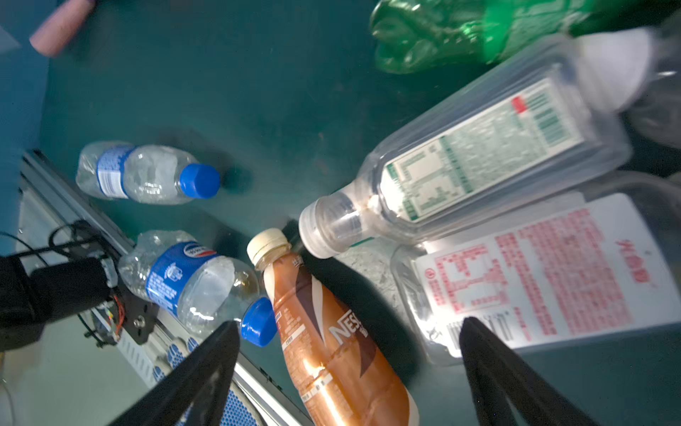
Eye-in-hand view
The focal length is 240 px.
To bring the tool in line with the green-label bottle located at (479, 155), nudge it right.
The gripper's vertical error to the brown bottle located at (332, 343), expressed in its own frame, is 6.0 cm down.
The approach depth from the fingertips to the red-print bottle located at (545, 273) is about 2.0 cm.
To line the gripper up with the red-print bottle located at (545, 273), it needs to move 9.4 cm right.
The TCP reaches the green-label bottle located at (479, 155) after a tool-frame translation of 6.0 cm right, 5.6 cm up and 3.7 cm forward.
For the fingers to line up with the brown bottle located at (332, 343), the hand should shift 0.5 cm left.
